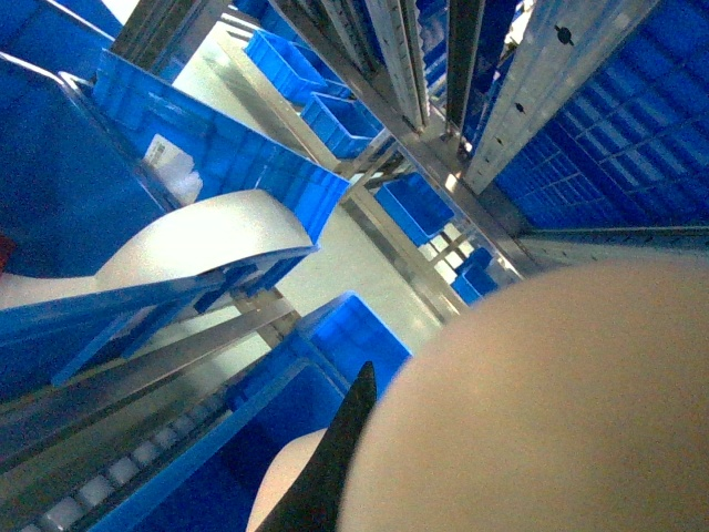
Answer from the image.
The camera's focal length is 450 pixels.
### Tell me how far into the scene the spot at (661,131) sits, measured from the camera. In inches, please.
Roughly 10.2 inches.

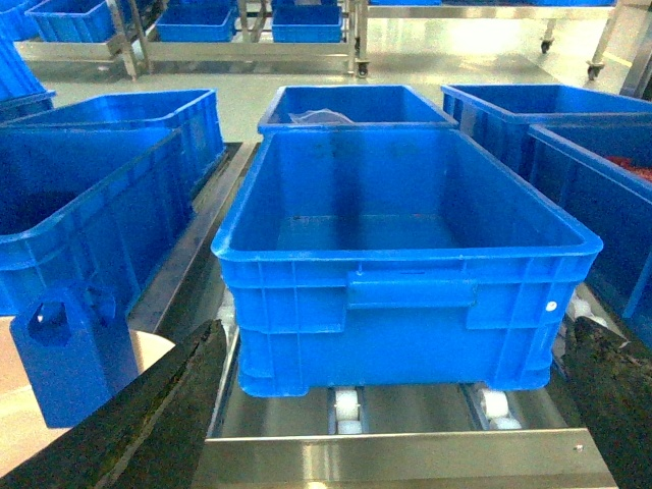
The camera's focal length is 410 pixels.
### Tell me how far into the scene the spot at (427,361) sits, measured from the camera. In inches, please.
Roughly 15.0 inches.

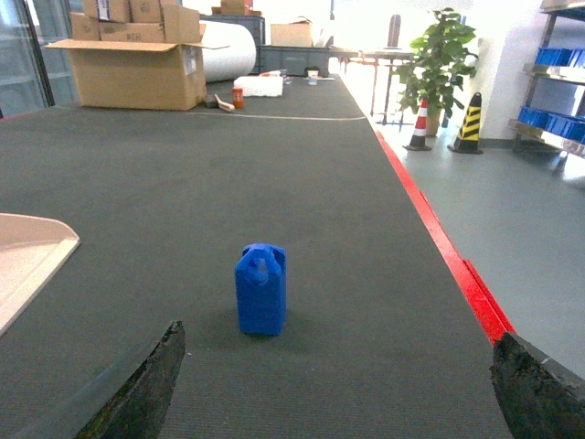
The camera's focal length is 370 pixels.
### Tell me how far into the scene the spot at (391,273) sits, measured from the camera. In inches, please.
Roughly 19.4 inches.

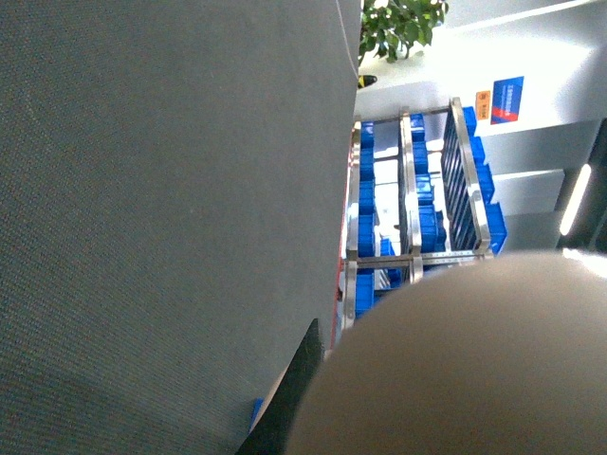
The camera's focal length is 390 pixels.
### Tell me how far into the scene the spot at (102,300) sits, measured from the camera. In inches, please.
Roughly 8.7 inches.

